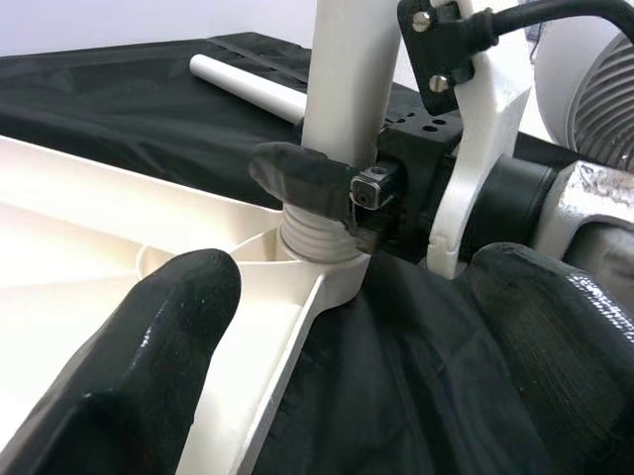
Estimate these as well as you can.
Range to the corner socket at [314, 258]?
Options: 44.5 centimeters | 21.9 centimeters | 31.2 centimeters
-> 21.9 centimeters
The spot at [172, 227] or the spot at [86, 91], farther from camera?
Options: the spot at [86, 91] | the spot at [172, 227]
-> the spot at [86, 91]
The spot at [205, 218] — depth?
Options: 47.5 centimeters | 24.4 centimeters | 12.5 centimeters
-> 24.4 centimeters
